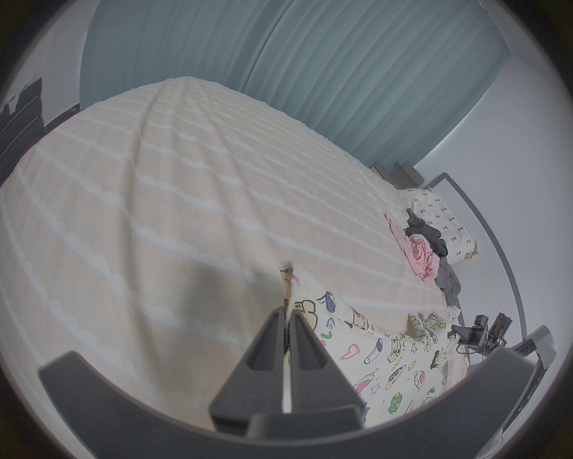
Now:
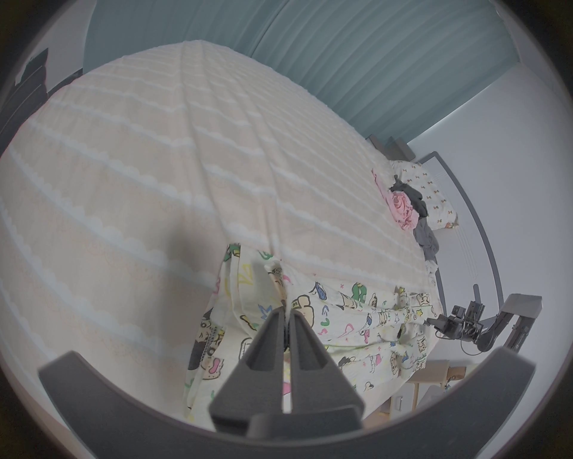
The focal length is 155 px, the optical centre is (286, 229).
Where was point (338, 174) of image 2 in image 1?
[349, 244]
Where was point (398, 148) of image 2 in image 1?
[404, 173]
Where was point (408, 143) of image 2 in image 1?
[415, 167]
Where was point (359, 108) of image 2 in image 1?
[361, 136]
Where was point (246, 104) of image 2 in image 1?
[222, 165]
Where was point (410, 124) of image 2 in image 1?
[415, 146]
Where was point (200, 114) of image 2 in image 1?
[148, 201]
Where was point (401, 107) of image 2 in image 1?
[405, 129]
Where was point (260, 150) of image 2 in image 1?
[233, 256]
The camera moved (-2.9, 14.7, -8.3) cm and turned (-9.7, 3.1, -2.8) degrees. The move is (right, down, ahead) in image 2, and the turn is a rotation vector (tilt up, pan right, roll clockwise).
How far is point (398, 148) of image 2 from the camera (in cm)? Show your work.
Match in image 1: (404, 173)
Lens distortion: too large to triangulate
Estimated depth ≈ 127.1 cm
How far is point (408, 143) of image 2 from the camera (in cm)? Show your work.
Match in image 1: (415, 167)
Lens distortion: too large to triangulate
Estimated depth ≈ 128.4 cm
